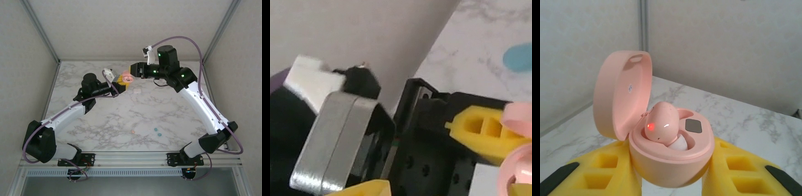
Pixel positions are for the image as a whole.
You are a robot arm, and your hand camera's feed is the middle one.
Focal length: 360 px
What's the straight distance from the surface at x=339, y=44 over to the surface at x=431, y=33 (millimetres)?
219 mm
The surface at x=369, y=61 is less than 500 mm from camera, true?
no
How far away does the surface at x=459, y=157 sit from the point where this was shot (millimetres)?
236 mm
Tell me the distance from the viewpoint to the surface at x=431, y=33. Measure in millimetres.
824 mm
